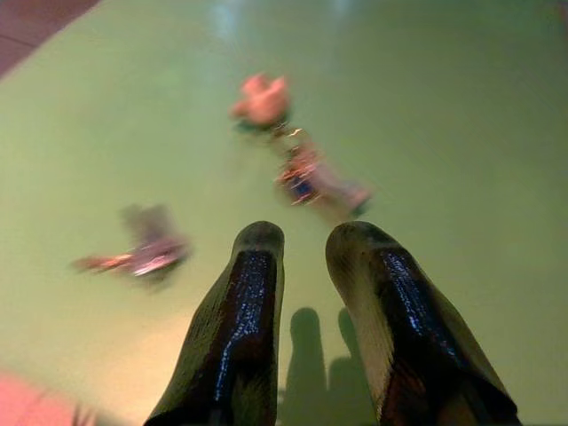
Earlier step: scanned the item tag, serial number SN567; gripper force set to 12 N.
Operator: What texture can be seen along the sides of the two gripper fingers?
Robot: The sides of the fingers have fine ridges.
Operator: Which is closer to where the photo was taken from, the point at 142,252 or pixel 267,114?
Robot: Of the point at 142,252 and pixel 267,114, nearest the camera position is the point at 142,252.
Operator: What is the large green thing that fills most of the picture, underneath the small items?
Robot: A green tabletop
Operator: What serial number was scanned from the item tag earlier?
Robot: The serial number scanned was SN567.
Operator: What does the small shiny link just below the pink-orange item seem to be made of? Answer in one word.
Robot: Metal
